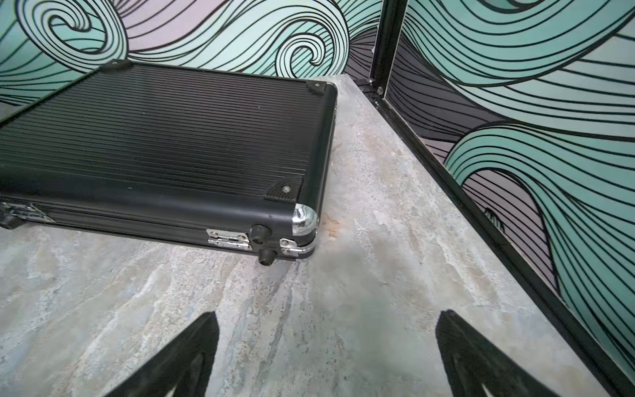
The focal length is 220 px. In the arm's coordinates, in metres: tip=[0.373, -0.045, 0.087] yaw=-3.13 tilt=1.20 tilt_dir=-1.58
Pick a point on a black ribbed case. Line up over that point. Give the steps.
Black ribbed case: pixel (154, 144)
Going straight down, the gripper lands at: (316, 358)
Offset right in the image ≈ -0.149 m
Offset up in the image ≈ 0.134 m
Image right, in the arm's axes = (cos(yaw), sin(yaw)) = (cos(-3.13), sin(-3.13)) = (-1.000, -0.012)
Image up, in the arm's axes = (-sin(yaw), cos(yaw)) = (0.012, -1.000)
Move = offset right × image right + offset up × image up = -0.149 × (-1.000, -0.012) + 0.134 × (0.012, -1.000) = (0.151, -0.132) m
New position = tip + move = (0.373, -0.045) + (0.151, -0.132) = (0.524, -0.177) m
Length of the move = √(0.151² + (-0.132)²) = 0.201 m
Lined up before moving (within 0.02 m)? 0.201 ≥ 0.02, so no
